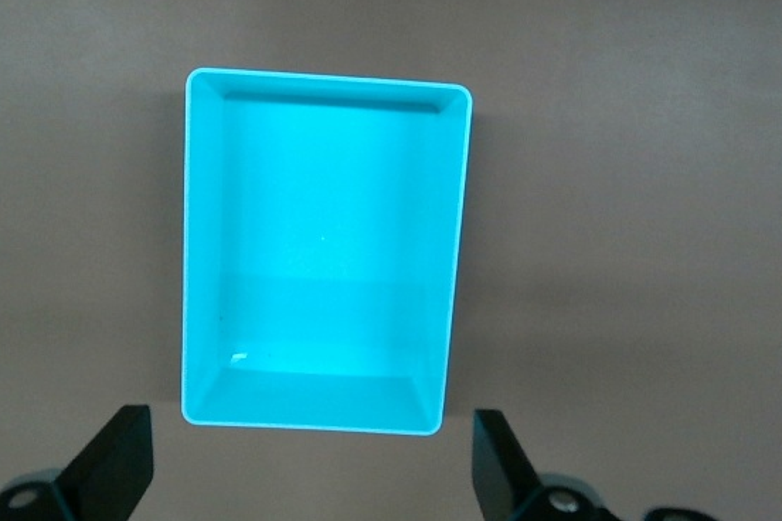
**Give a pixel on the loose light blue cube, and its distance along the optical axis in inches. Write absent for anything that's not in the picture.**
absent

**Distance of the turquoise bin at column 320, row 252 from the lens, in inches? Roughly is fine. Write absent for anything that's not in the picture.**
approximately 22 inches

